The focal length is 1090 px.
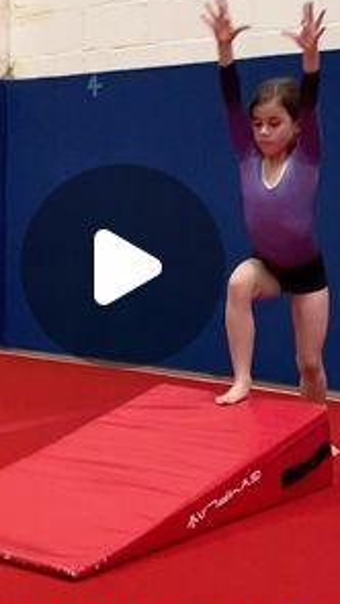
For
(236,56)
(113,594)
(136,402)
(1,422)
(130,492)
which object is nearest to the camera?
(113,594)

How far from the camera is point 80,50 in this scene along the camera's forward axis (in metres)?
6.17

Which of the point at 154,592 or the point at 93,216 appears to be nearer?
the point at 154,592

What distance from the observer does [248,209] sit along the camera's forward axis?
371 centimetres

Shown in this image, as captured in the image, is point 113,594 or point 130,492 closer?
point 113,594

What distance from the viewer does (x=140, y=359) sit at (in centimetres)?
593

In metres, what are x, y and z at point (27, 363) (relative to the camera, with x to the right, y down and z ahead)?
(-0.78, 0.33, 5.94)

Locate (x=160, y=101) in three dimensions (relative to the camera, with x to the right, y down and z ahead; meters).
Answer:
(-0.05, -1.06, 5.76)

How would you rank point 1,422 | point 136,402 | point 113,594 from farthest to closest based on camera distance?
point 1,422, point 136,402, point 113,594

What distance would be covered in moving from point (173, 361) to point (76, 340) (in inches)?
27.9

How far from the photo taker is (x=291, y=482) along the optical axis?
10.3 ft

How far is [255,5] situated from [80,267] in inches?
69.1

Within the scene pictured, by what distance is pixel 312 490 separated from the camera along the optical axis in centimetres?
325

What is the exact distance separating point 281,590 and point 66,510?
61 centimetres

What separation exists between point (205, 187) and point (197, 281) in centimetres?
49

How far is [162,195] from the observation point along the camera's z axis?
5.80 metres

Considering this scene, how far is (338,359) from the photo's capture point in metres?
5.20

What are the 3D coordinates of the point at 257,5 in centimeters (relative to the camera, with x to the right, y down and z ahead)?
(44, -149, 548)

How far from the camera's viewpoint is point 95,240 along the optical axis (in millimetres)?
6159

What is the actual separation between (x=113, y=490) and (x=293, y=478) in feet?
1.94

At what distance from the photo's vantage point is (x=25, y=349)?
6486mm

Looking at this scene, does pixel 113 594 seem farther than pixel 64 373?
No

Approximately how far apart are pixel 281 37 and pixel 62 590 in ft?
12.0
